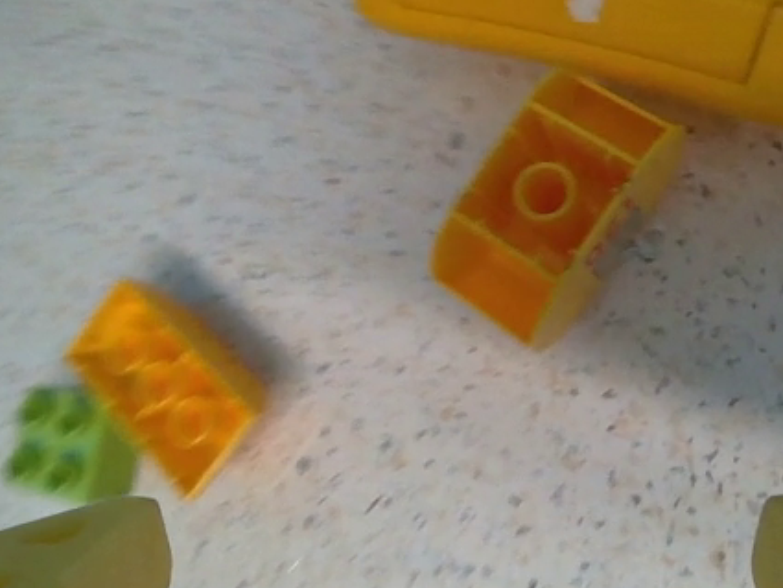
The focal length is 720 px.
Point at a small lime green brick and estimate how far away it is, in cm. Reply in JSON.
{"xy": [69, 443], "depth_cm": 21.5}
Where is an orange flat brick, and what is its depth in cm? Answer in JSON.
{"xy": [164, 388], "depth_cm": 20.7}
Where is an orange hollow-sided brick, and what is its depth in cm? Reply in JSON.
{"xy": [553, 207], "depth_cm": 16.4}
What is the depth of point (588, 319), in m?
0.19
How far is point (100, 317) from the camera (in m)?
0.22
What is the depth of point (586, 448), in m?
0.19
